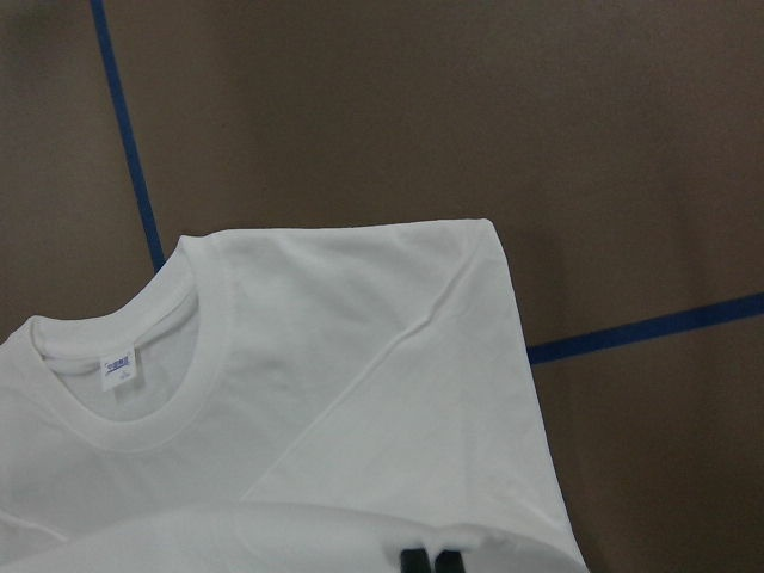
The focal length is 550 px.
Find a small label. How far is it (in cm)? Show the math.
Location: (117, 367)
Endpoints: (113, 355), (123, 383)
Apparent size = √((123 − 113)² + (383 − 355)²) = 30 px
Real size ≈ 2.1 cm
Depth = focal length × real size / apparent size = 550 × 2.1 / 30 = 38.5 cm
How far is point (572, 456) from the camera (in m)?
0.296
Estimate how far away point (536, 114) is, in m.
0.298
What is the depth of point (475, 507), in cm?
30.7
